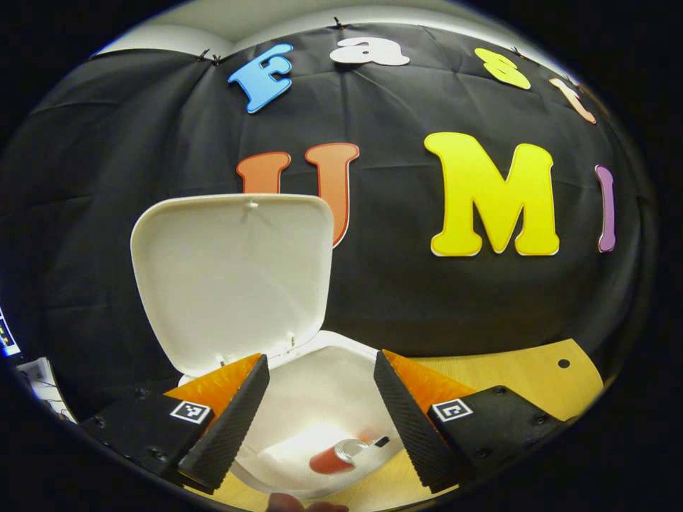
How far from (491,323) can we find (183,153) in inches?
40.47

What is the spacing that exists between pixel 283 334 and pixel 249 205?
16.0 cm

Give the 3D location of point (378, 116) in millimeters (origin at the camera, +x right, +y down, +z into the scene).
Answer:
(92, -364, 430)

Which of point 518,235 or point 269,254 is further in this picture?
point 518,235

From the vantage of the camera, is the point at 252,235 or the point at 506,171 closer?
the point at 252,235

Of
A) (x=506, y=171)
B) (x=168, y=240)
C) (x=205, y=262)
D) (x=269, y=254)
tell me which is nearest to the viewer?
(x=168, y=240)

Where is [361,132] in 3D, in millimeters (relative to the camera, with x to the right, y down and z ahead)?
(50, -316, 444)

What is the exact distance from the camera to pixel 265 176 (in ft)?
1.649

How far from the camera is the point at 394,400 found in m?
0.095

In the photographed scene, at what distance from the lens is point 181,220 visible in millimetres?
122

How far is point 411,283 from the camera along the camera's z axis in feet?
1.539

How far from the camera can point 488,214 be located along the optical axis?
40.3cm

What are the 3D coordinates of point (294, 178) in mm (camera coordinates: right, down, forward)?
(-107, -203, 490)

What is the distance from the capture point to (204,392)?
75mm

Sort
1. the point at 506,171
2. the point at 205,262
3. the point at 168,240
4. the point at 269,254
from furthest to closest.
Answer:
the point at 506,171, the point at 269,254, the point at 205,262, the point at 168,240

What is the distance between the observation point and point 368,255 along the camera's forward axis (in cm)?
48.0

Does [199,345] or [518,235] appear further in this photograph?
[518,235]

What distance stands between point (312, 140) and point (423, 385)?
549 millimetres

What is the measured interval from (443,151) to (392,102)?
18.9 cm

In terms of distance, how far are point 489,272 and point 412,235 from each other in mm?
199

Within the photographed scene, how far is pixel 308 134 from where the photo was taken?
1.544 ft

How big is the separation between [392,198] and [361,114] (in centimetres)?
24.8

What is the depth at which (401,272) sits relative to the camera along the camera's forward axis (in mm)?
470
